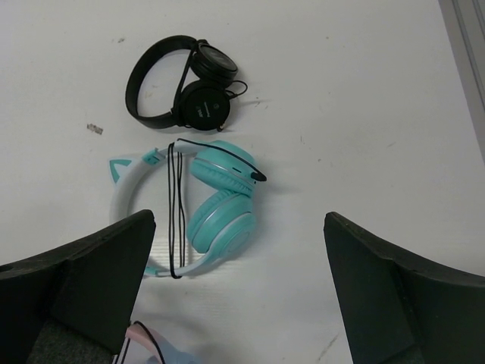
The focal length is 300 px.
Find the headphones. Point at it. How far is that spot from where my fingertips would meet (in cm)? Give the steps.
Where the fingertips would meet: pixel (237, 218), depth ~ 14.9 cm
Headphones: pixel (201, 108), depth ~ 40.3 cm
Forward = object depth - fingertip depth = 40.3 - 14.9 = 25.4 cm
Right of the fingertips ~ -5.9 cm
Down from the fingertips ~ -11.6 cm
Straight-line distance = sqrt(forward**2 + right**2 + down**2) = sqrt(25.4**2 + (-5.9)**2 + (-11.6)**2) = 28.5 cm
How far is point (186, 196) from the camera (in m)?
0.410
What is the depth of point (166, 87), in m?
0.469
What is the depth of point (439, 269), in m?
0.078
